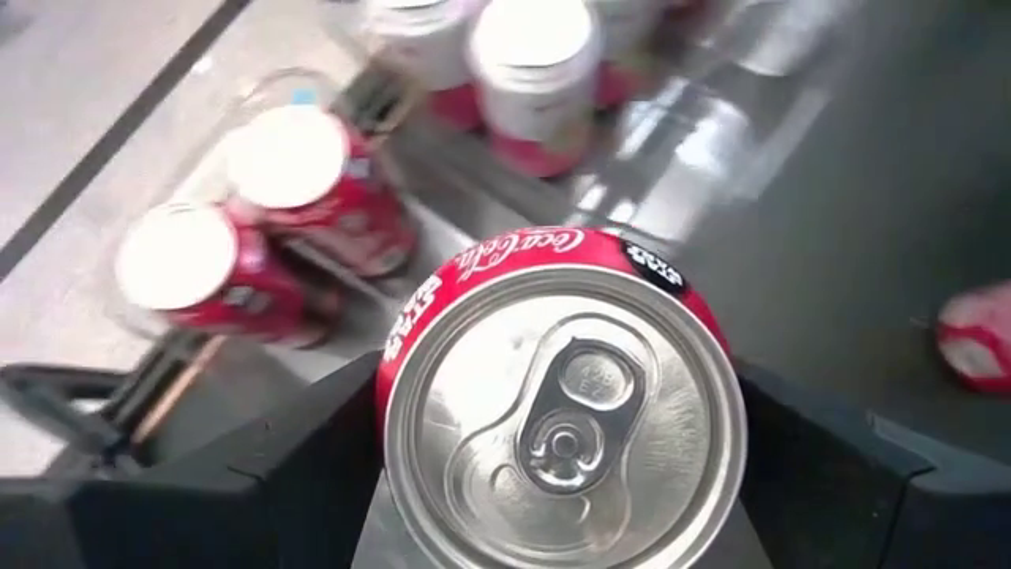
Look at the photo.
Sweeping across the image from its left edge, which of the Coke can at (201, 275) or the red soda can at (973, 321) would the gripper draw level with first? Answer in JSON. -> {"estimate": "the Coke can"}
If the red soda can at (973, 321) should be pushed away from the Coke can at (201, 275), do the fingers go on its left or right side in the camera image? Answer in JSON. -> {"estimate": "left"}
